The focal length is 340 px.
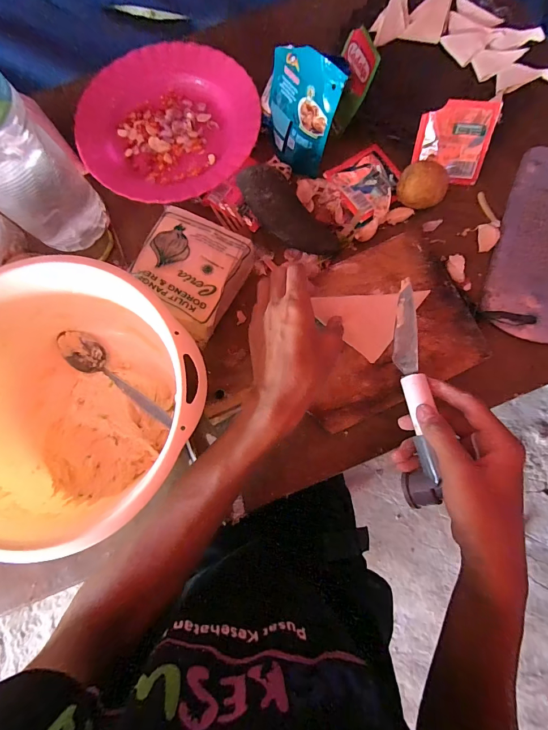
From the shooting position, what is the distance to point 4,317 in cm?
33.2

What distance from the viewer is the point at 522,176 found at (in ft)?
1.316

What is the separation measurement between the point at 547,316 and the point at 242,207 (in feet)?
1.185

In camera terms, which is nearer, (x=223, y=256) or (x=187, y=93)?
(x=223, y=256)

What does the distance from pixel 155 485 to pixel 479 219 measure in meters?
0.441

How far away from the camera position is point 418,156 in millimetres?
398

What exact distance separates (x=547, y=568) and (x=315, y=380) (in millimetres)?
1213

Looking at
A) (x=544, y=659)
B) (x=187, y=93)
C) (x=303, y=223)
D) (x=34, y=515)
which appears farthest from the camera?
(x=544, y=659)

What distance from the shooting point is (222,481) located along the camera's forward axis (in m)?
0.282

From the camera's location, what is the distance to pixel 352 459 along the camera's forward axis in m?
0.358

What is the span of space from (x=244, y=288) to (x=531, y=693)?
1384 mm

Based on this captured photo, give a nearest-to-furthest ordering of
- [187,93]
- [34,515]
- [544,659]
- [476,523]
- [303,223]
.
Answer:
[476,523] < [34,515] < [303,223] < [187,93] < [544,659]

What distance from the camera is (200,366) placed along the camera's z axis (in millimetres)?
291

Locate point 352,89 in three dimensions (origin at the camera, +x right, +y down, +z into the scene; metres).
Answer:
(0.090, -0.313, 0.388)

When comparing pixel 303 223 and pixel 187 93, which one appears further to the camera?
pixel 187 93

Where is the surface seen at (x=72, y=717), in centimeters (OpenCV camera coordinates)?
(-11.8, 20.7, 20.0)

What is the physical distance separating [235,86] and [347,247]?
25.2 centimetres

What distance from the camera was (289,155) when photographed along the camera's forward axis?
40.4cm

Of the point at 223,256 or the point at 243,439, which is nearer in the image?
the point at 243,439

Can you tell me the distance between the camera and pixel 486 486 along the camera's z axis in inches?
9.78

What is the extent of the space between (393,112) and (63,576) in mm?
649

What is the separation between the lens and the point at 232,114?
1.407ft

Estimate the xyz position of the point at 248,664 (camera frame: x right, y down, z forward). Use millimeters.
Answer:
(-17, 200, 229)
